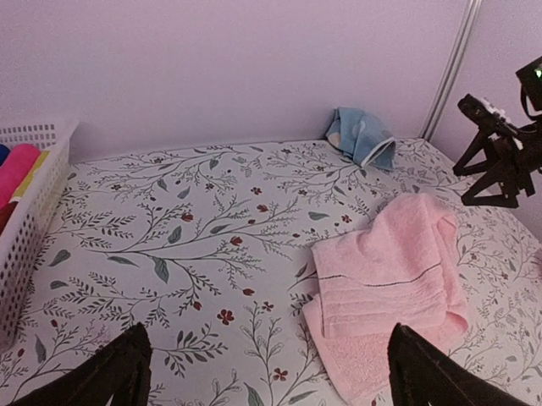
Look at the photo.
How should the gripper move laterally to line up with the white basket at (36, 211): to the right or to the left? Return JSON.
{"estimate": "left"}

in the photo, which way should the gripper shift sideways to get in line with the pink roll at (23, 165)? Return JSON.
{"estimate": "left"}

